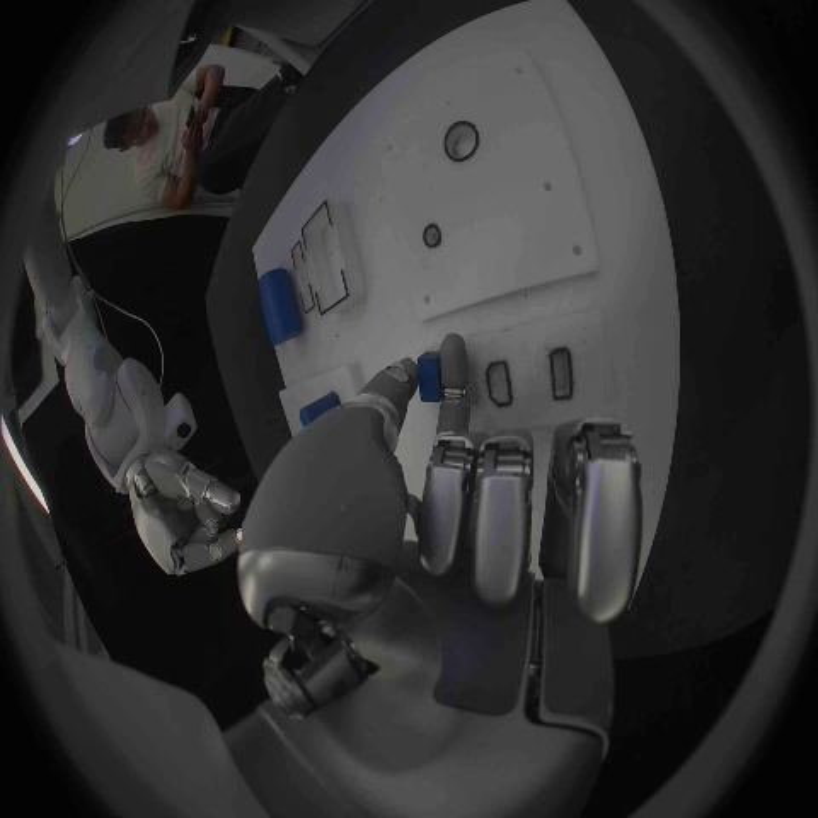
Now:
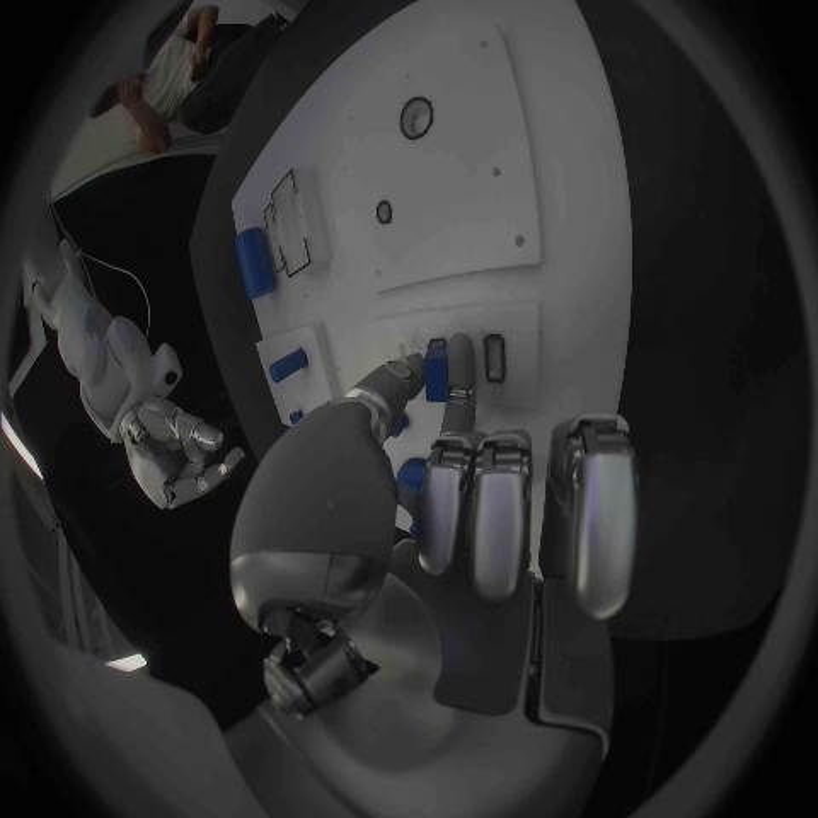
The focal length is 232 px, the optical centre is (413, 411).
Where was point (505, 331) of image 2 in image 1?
[570, 343]
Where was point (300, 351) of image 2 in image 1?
[332, 395]
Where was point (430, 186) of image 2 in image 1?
[481, 205]
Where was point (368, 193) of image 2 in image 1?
[413, 218]
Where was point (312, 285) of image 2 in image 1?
[346, 324]
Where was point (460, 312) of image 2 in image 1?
[522, 331]
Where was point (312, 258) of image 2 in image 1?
[350, 291]
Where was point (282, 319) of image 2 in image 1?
[309, 364]
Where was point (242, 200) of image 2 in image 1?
[264, 243]
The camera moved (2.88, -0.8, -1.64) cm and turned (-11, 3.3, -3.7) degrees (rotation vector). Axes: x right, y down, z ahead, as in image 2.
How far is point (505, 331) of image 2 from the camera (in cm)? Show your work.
Same point in image 1: (570, 343)
Lens distortion: too large to triangulate
Depth ≈ 11.9 cm
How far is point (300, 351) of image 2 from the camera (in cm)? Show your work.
Same point in image 1: (332, 395)
Lens distortion: too large to triangulate
Depth ≈ 21.4 cm
